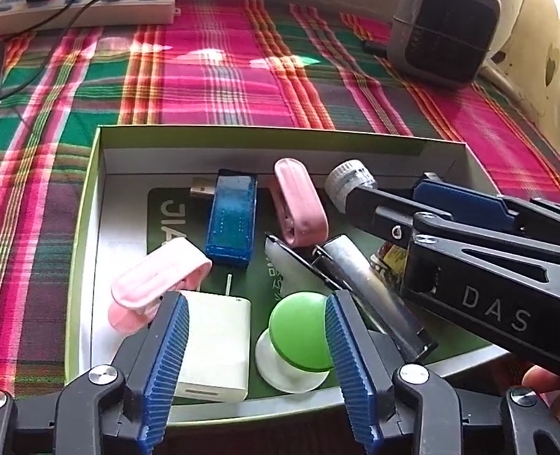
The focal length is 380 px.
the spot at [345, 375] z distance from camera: 10 cm
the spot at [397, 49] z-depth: 37 cm
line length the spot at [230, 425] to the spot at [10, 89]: 29 cm
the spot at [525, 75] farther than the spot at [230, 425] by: 42 cm
